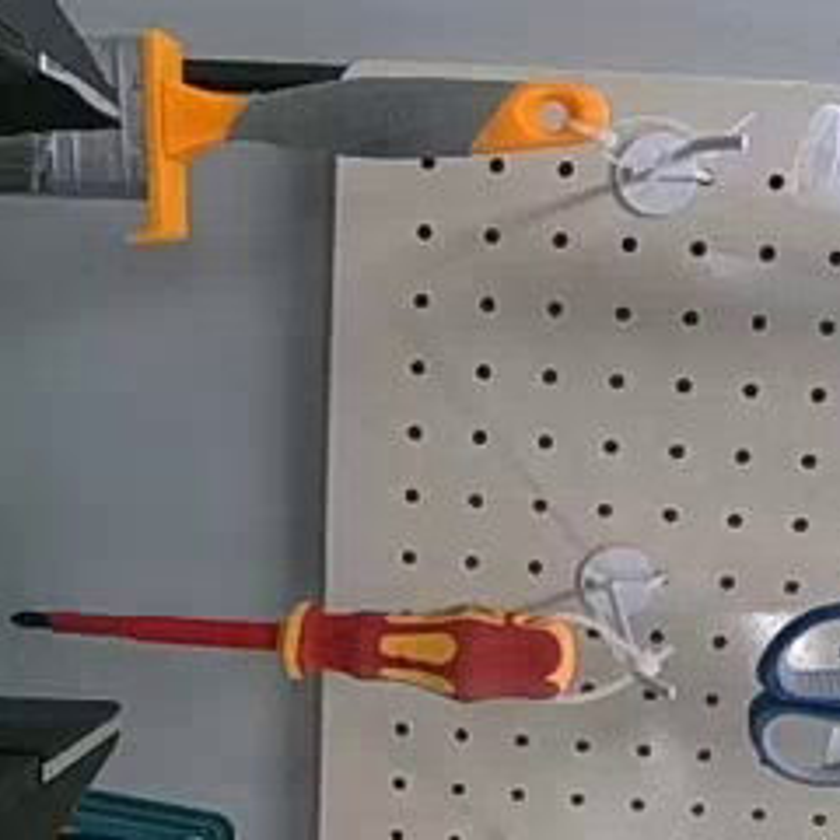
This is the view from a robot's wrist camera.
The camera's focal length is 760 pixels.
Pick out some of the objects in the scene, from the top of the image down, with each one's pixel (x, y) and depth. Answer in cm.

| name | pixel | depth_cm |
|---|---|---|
| orange gray scraper | [355, 117] | 23.2 |
| red screwdriver | [460, 652] | 25.2 |

